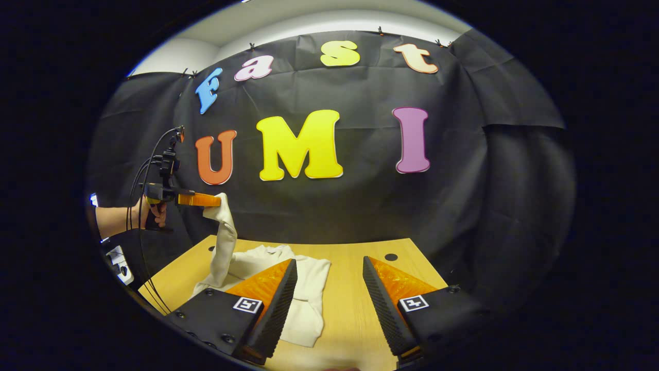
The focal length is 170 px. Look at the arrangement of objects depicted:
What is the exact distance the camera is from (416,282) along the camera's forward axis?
0.087 metres

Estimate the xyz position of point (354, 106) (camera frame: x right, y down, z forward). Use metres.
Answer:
(0.098, -0.383, 0.585)

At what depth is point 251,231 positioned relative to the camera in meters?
0.740

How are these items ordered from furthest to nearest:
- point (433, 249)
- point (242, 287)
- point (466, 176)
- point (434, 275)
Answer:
point (433, 249) → point (466, 176) → point (434, 275) → point (242, 287)

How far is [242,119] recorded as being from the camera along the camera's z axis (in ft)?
2.046

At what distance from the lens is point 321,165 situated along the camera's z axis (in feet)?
2.101

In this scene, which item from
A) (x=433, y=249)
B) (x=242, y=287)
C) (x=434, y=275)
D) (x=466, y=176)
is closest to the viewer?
(x=242, y=287)

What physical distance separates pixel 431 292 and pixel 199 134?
1.076m

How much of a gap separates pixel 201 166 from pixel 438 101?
1256mm

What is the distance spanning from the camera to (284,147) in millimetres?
636

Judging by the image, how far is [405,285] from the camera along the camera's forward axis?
0.086 m

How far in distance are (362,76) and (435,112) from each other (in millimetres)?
368

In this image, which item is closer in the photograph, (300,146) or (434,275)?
(434,275)

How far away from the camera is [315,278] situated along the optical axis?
46.8cm

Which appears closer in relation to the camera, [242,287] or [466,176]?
[242,287]

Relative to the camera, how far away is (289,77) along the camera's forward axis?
57.7 cm

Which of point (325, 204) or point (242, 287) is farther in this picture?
point (325, 204)

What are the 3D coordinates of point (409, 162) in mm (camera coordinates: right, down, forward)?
(318, -128, 602)

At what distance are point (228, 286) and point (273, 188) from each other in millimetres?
489

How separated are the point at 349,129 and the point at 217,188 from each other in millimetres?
719

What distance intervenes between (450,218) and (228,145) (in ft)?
3.765

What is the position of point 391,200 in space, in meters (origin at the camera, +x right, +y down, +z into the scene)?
(0.254, 0.050, 0.653)

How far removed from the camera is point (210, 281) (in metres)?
0.356
